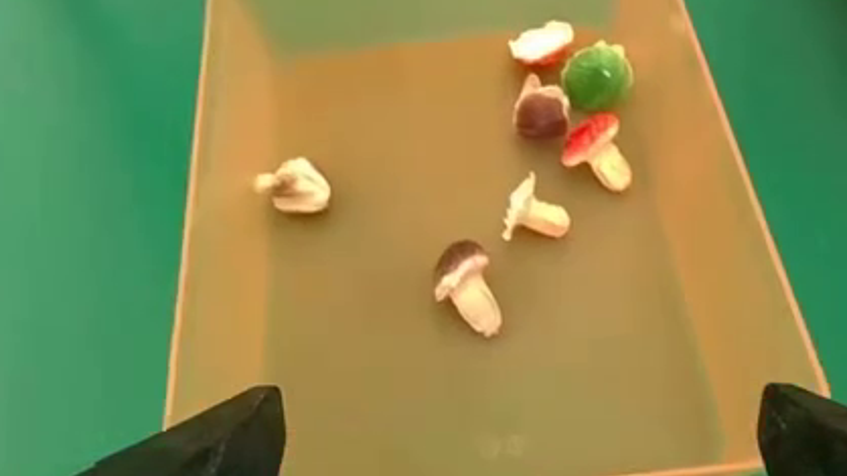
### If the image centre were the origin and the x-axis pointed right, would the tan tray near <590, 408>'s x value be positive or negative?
positive

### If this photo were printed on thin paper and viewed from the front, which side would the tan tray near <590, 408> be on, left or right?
right

